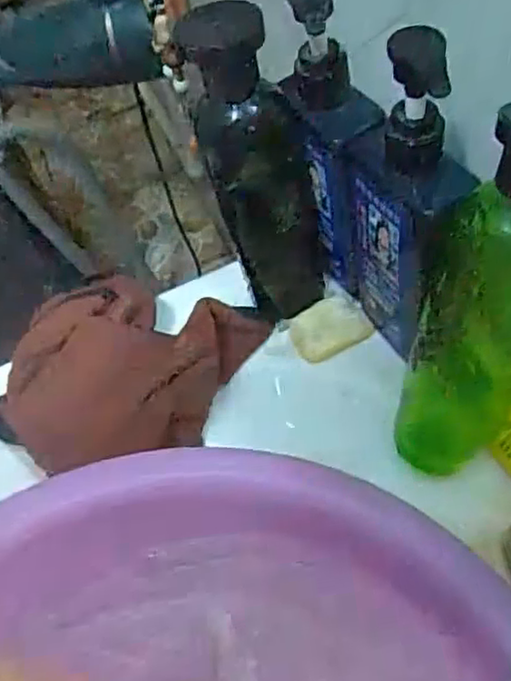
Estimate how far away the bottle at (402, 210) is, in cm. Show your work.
Edge pixels: (390, 36), (413, 340)
Physical span ≈ 15.5 cm
Span in pixels = √((413 − 390)² + (340 − 36)²) = 305 px
Focal length ≈ 650 px
Depth = focal length × physical span / span in pixels = 650 × 15.5 / 305 = 33.0 cm
